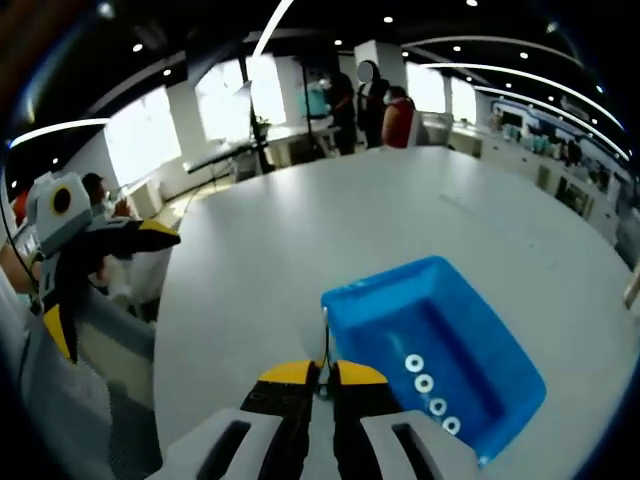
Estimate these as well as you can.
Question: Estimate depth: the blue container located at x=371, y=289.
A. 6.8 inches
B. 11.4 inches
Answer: A

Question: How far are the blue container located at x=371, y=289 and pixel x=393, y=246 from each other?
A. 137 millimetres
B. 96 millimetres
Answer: A

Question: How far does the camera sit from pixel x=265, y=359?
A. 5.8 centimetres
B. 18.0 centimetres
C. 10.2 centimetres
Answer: B

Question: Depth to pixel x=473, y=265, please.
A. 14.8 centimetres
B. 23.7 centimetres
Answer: B

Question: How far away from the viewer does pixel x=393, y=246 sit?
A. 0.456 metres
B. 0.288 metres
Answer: B

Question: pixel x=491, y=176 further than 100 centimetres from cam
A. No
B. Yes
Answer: A

